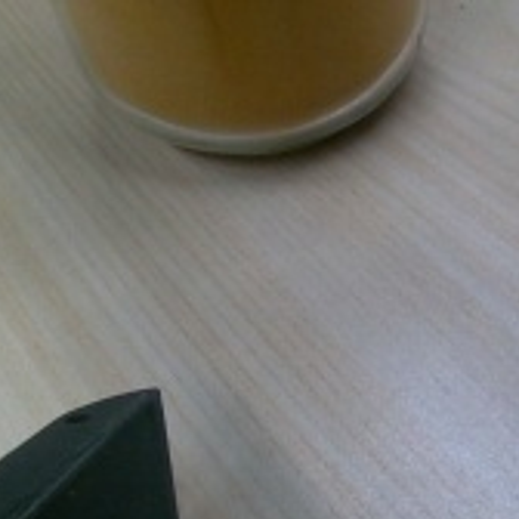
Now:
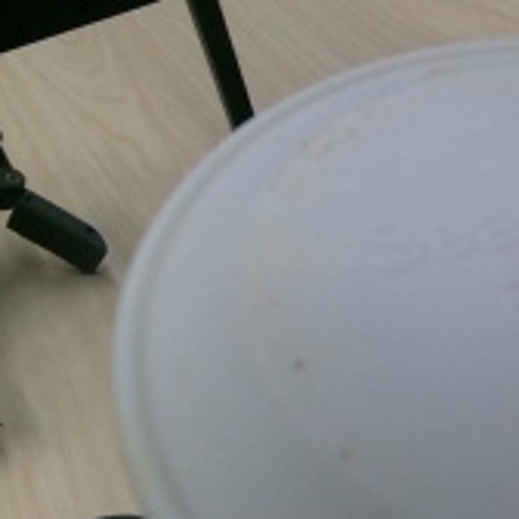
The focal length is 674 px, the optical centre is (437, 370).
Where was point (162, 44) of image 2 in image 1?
out of view
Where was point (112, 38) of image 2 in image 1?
out of view
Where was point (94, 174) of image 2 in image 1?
out of view
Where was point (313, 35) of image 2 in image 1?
out of view
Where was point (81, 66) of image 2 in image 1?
out of view
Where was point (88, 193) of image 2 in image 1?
out of view
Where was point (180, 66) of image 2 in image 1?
out of view
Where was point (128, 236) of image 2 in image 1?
out of view
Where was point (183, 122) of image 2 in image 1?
out of view
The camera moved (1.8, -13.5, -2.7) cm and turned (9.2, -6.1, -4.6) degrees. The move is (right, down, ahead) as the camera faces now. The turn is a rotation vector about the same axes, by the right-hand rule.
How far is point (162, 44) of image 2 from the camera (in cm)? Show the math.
Same point in image 1: out of view, so can't triangulate
Depth ≈ 43.6 cm
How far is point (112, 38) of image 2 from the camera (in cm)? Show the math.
Same point in image 1: out of view, so can't triangulate
Depth ≈ 44.3 cm
